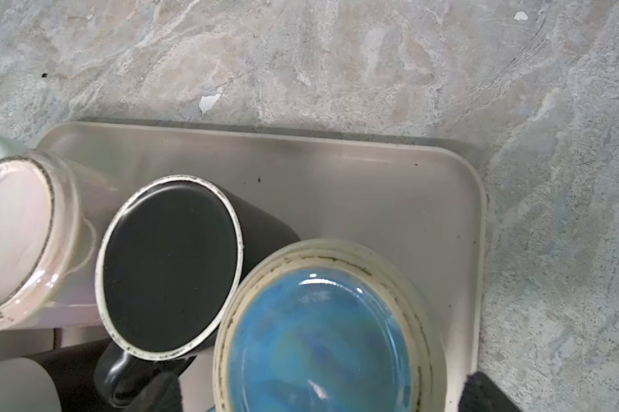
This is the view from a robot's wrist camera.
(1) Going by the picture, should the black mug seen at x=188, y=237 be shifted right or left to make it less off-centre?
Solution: right
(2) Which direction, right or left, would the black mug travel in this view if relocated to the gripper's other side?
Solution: right
